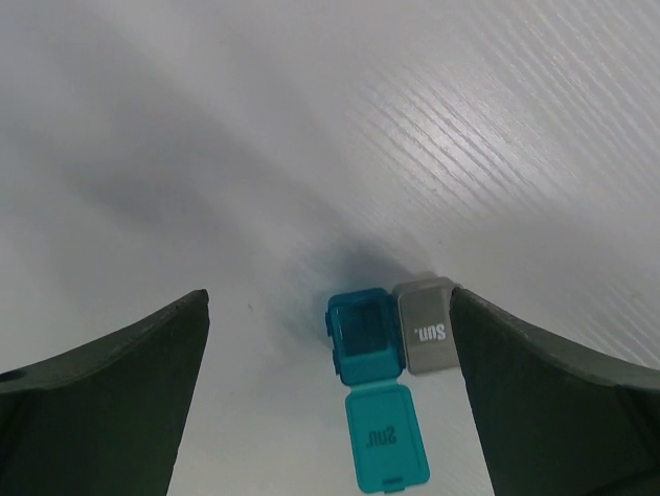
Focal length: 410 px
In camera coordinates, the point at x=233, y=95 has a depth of 16.7 centimeters.
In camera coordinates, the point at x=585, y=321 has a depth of 19.4 centimeters.
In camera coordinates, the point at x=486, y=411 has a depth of 11.4 centimeters.
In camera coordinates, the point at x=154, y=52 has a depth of 16.3 centimeters.
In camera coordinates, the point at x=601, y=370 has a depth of 7.4 centimeters.
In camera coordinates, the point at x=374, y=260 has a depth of 18.4 centimeters.
